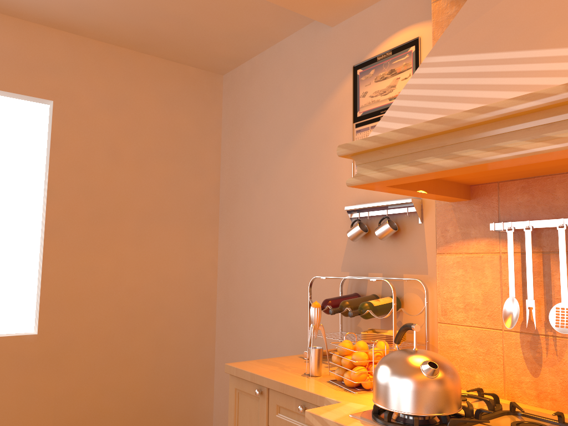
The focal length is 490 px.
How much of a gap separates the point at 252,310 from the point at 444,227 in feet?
5.23

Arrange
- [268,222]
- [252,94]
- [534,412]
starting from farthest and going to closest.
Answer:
1. [252,94]
2. [268,222]
3. [534,412]

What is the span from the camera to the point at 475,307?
172 cm

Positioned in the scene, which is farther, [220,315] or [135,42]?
[220,315]

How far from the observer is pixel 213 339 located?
3.43 metres

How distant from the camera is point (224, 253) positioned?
3429mm

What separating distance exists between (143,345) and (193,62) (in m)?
1.93

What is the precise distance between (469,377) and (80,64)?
9.02 ft

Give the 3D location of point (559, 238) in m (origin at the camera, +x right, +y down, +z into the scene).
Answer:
(0.82, 0.08, 1.47)

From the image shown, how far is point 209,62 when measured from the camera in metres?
3.42

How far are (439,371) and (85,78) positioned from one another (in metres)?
2.70

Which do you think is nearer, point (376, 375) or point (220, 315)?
point (376, 375)

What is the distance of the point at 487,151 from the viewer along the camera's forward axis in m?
1.15

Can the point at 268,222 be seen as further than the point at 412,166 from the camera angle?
Yes

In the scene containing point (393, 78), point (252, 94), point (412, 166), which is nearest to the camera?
point (412, 166)

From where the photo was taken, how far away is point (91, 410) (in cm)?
292

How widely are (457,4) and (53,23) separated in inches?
89.8

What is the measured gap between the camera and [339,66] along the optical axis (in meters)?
2.61

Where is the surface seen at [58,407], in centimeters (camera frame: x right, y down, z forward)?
(-129, 111, 281)

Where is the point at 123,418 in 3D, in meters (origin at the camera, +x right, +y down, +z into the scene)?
(-0.99, 1.26, 3.02)

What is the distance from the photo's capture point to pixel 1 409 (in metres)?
2.64

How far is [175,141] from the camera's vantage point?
3.37 metres

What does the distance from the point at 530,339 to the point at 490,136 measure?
0.76m
